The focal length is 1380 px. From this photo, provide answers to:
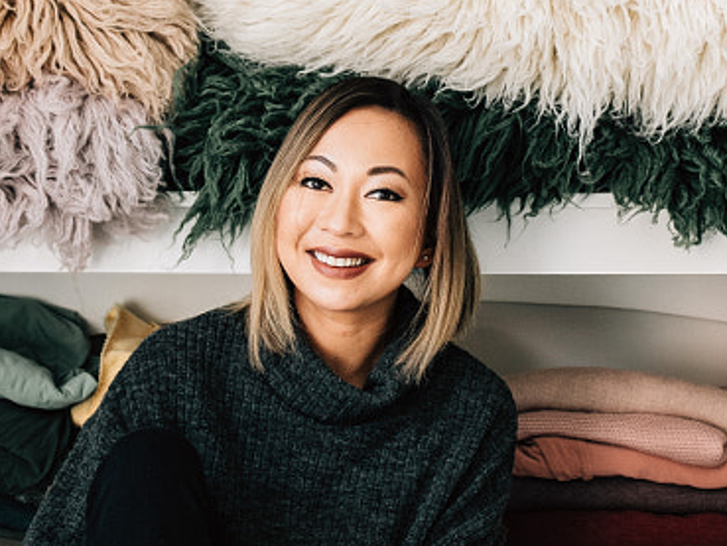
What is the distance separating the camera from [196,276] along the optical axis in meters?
1.66

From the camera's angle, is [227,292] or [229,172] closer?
[229,172]

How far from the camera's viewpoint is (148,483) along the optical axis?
3.91ft

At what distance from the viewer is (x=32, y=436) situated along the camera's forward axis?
143cm

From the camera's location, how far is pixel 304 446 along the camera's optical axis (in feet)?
4.24

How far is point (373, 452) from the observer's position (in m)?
1.30

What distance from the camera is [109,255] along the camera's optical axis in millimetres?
1315

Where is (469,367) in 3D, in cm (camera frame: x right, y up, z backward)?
(10, -9, -136)

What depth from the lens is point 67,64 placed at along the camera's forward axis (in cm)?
127

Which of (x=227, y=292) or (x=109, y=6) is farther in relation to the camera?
(x=227, y=292)

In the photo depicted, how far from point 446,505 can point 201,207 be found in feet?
1.19

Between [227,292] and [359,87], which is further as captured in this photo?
[227,292]

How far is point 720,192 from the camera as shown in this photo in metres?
1.27

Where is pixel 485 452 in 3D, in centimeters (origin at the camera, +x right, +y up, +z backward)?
(12, -17, -132)

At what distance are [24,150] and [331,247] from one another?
299 millimetres

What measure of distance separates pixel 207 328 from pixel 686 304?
25.5 inches

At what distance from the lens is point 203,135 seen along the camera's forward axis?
1291mm

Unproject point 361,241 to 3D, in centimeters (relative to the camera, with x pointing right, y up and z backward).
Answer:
(0, 3, -124)

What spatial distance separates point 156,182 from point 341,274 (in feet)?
0.64

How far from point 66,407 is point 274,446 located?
290 millimetres

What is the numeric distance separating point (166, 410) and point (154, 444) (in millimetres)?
58
